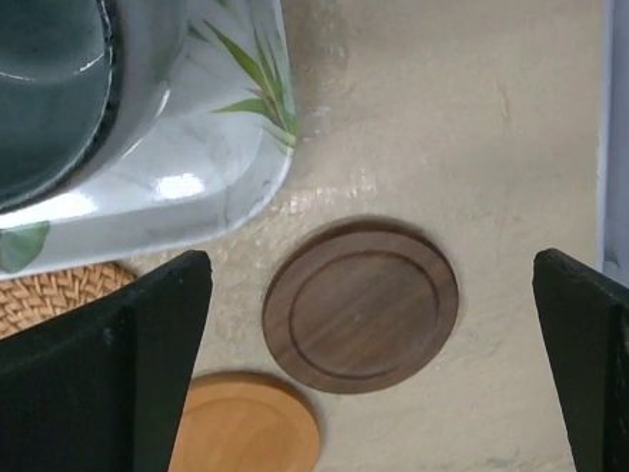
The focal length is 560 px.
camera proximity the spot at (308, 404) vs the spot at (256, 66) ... the spot at (256, 66)
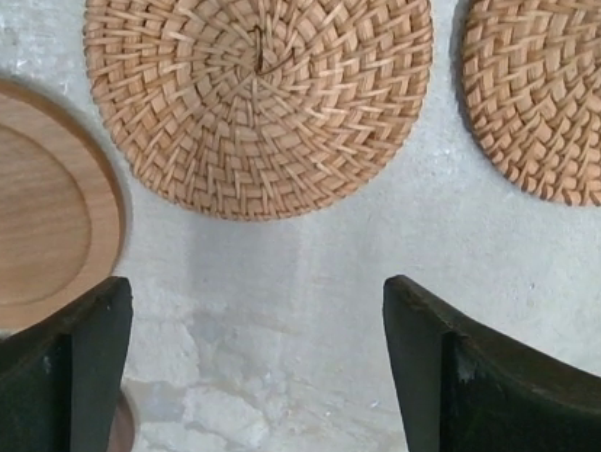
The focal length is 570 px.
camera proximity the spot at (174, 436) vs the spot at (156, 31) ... the spot at (156, 31)
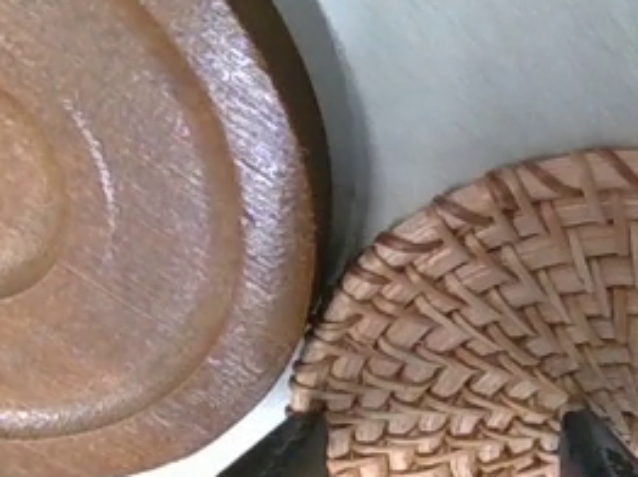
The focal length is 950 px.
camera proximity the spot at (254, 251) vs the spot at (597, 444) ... the spot at (597, 444)
